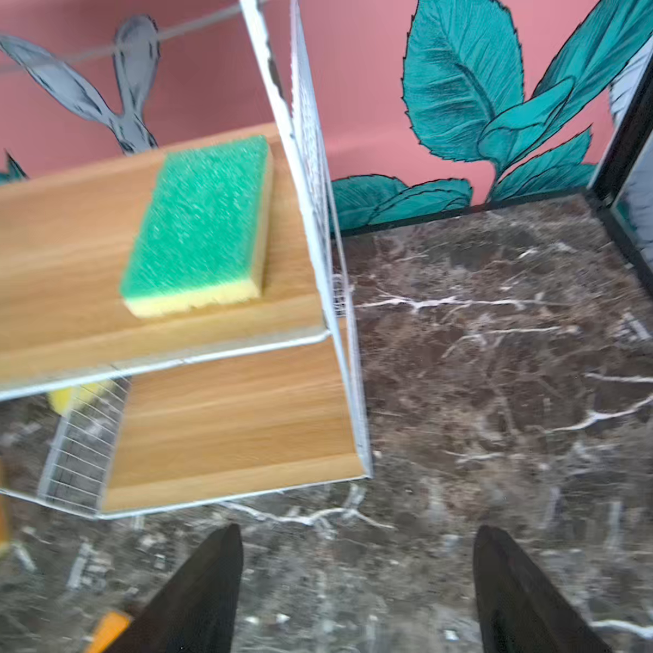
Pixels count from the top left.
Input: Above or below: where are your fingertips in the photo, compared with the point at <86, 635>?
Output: The fingertips appear above the point at <86, 635> in the photo.
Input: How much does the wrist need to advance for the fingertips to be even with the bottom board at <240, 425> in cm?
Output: Ignoring sideways offset, the bottom board at <240, 425> is ahead of the fingertips along the gripper's pointing direction by 27.2 centimetres.
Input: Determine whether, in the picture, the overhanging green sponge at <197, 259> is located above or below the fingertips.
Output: In the picture, the overhanging green sponge at <197, 259> is above the fingertips.
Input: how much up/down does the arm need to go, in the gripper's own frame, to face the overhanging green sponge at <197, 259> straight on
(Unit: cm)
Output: In the eye-in-hand camera, the up/down gap between the gripper's aim and the overhanging green sponge at <197, 259> is 3.7 centimetres up.
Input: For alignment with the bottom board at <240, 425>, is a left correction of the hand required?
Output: Yes
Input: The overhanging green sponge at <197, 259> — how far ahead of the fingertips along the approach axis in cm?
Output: Looking down the gripper's axis, the fingertips are behind the overhanging green sponge at <197, 259> by 11.9 centimetres.
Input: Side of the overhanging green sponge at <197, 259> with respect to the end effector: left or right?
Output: To center on the overhanging green sponge at <197, 259>, the arm must translate left.
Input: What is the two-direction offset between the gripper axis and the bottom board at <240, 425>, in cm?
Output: To center the bottom board at <240, 425> on the tool axis, the gripper moves 13.3 centimetres left and 18.7 centimetres down.
